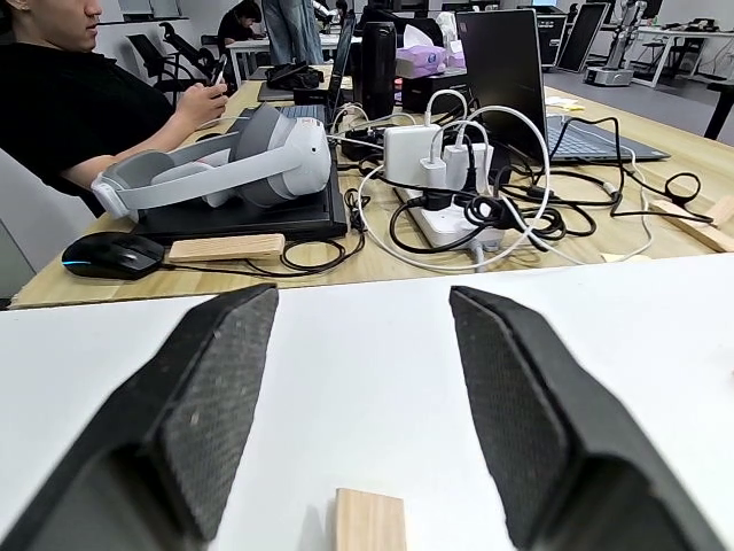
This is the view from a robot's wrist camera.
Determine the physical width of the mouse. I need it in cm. Just about 5.1 centimetres.
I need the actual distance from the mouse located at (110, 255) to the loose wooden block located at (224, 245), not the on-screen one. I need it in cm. Roughly 10.8 centimetres.
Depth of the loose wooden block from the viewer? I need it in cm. Somewhere near 36.8 centimetres.
